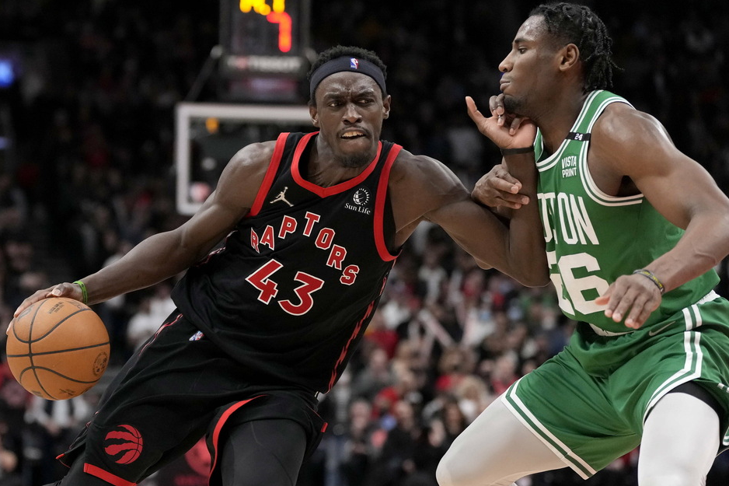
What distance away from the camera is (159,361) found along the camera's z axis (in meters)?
8.46

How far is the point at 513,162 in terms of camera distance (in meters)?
8.16

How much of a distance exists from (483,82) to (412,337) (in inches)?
508

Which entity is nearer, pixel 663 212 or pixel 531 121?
pixel 663 212

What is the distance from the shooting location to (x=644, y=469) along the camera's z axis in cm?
665

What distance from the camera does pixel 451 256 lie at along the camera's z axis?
85.4ft

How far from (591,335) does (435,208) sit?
0.99 metres

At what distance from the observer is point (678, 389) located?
6.85 metres

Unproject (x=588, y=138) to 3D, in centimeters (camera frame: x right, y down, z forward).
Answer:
(88, -41, 756)

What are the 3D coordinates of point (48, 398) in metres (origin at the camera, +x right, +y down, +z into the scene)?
(-1.45, 0.71, 8.77)

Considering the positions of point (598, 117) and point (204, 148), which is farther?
point (204, 148)

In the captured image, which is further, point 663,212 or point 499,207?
point 499,207

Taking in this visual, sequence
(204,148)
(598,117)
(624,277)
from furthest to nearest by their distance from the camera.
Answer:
(204,148), (598,117), (624,277)

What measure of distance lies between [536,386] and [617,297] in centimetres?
204

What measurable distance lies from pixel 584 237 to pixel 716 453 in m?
1.16

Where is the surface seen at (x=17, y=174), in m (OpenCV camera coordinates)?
(-5.62, -1.11, 31.03)

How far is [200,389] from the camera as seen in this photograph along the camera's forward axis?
8.24 metres

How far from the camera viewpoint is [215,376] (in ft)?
27.3

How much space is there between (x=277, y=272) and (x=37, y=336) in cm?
108

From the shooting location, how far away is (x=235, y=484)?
24.7 feet

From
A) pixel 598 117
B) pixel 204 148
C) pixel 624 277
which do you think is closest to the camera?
pixel 624 277

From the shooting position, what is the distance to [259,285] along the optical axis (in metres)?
8.39

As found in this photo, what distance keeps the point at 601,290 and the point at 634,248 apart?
28 centimetres
